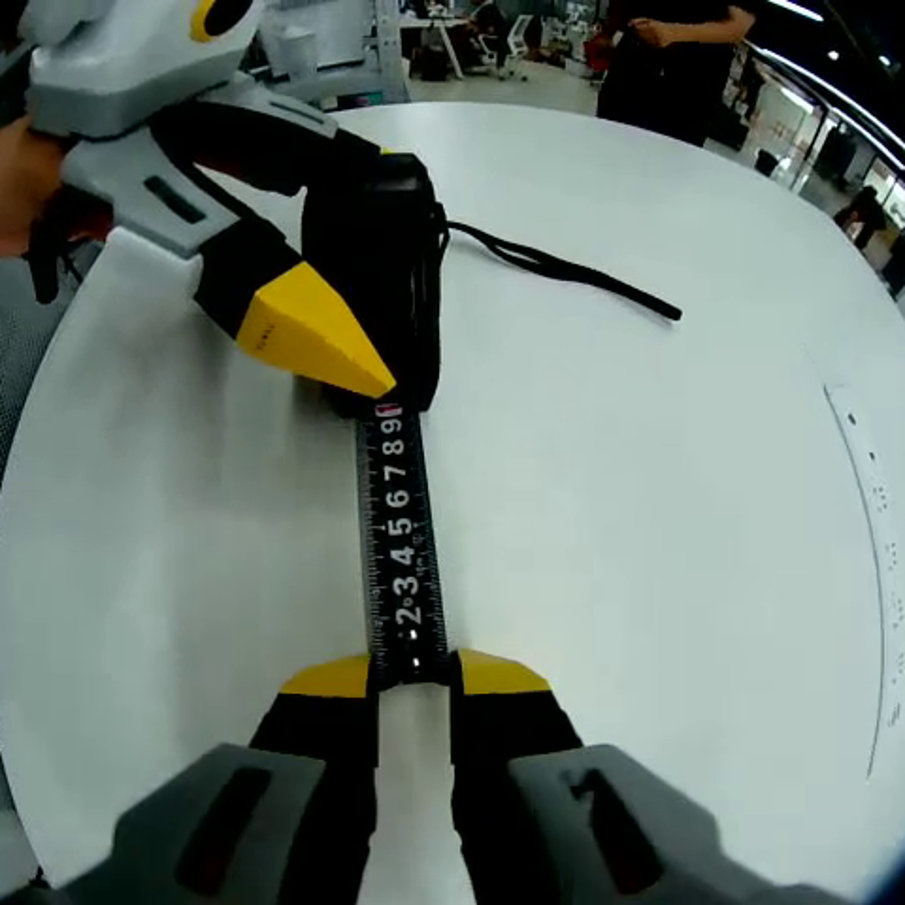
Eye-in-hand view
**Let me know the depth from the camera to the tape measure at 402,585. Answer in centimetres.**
In this image, the depth of the tape measure at 402,585 is roughly 11.9 centimetres.

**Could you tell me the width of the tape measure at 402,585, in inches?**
The tape measure at 402,585 is roughly 0.9 inches across.

